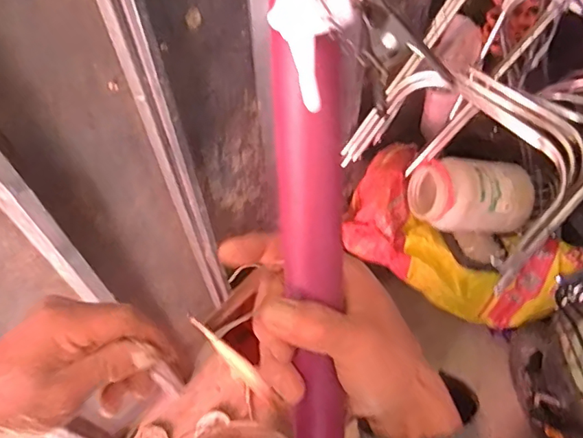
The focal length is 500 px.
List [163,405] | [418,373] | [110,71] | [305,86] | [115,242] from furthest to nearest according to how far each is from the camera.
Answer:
1. [163,405]
2. [115,242]
3. [110,71]
4. [418,373]
5. [305,86]

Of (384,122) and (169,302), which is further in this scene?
(384,122)

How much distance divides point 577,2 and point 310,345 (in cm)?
113.7

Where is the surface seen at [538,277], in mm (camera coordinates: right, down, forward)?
(632, 149, 1297)

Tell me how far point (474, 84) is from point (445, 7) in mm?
198

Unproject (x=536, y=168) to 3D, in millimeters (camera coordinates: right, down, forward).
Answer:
(671, -138, 1383)

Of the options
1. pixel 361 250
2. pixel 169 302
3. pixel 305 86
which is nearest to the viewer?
pixel 305 86

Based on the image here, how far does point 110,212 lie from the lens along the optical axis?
852 millimetres

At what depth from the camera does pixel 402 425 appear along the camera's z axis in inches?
12.45

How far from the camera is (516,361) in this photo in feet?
4.578

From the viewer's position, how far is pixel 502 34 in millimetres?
1307

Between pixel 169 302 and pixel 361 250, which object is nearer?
pixel 169 302

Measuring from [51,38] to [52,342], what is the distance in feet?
1.384

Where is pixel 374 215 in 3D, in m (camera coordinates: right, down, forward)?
(0.209, -0.009, 1.267)

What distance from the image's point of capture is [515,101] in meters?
1.202

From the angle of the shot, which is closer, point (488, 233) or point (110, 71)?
point (110, 71)

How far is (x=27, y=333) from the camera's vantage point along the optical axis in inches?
12.18

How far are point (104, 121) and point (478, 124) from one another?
4.747ft

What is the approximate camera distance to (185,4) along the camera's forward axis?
28.26 inches

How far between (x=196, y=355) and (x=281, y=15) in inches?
54.01

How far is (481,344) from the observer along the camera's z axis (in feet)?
4.995

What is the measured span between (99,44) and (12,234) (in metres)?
0.296

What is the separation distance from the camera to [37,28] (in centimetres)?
56.3
